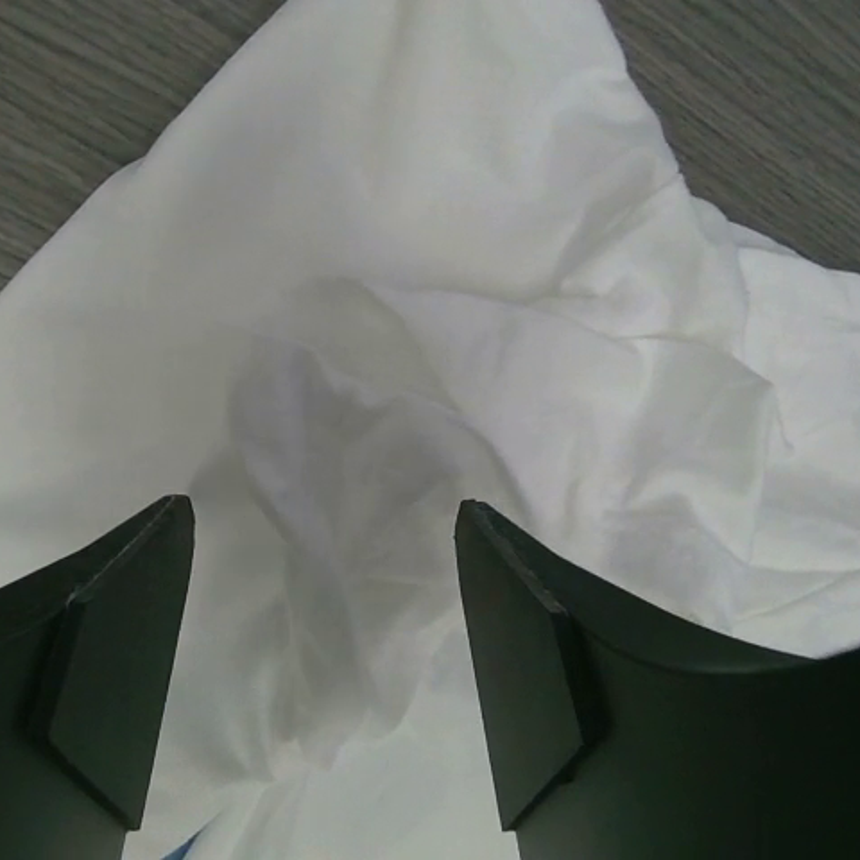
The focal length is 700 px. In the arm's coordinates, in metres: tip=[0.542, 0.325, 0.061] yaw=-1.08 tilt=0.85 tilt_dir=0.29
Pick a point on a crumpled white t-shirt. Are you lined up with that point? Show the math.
Crumpled white t-shirt: at (439, 233)
Where the gripper would land, going straight down: (306, 502)
Error right in the image ≈ 0.034 m
Error up in the image ≈ 0.066 m
Image right, in the arm's axes = (cos(yaw), sin(yaw)) = (cos(-1.08), sin(-1.08)) = (0.471, -0.882)
Image up, in the arm's axes = (-sin(yaw), cos(yaw)) = (0.882, 0.471)
Move = error right * image right + error up * image up = 0.034 * (0.471, -0.882) + 0.066 * (0.882, 0.471) = (0.074, 0.001) m
New position = tip + move = (0.542, 0.325) + (0.074, 0.001) = (0.616, 0.326) m
Length of the move = sqrt(0.074^2 + 0.001^2) = 0.074 m
Lined up (within 0.02 m)? 0.074 >= 0.02, so no
